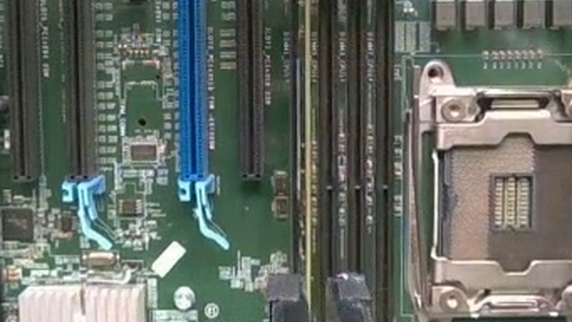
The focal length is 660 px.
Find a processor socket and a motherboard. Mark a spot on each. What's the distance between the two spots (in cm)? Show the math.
Processor socket: at (510, 166), depth ≈ 24.0 cm
Motherboard: at (410, 2), depth ≈ 24.0 cm
Difference in the image plane ≈ 7.0 cm
Depth difference = 24.0 - 24.0 = 0.0 cm
Distance = sqrt(difference in the image plane^2 + depth difference^2) = sqrt(7.0^2 + 0.0^2) = 7.0 cm
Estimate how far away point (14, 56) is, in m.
0.233
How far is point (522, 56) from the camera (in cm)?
24.1
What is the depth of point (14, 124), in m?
0.234
